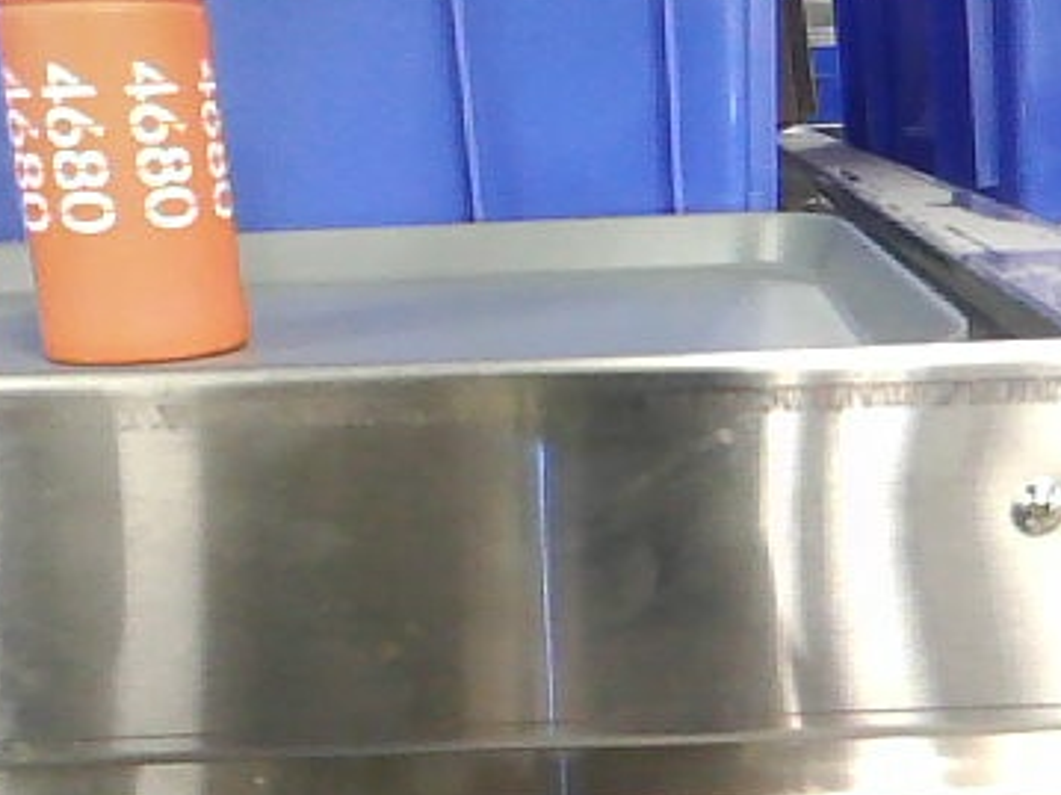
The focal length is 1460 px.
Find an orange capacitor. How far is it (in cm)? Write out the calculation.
Location: (110, 84)
Edges: (18, 185), (226, 156)
Apparent span = √((226 − 18)² + (185 − 156)²) = 210 px
True span ≈ 4.6 cm
Distance from the camera = focal length × true span ÷ apparent span = 1460 × 4.6 ÷ 210 = 32.0 cm
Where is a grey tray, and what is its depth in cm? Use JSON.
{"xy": [642, 288], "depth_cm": 44.4}
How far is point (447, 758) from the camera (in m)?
0.25
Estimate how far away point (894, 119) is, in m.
0.77
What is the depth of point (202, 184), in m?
0.34
